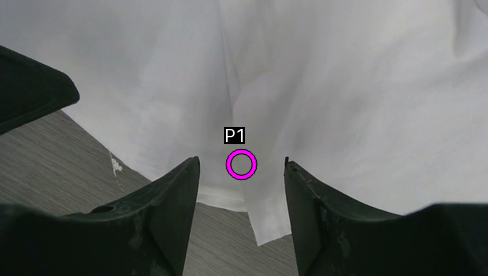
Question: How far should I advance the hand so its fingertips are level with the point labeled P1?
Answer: 1.5 centimetres

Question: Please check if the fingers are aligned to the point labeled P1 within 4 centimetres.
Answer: yes

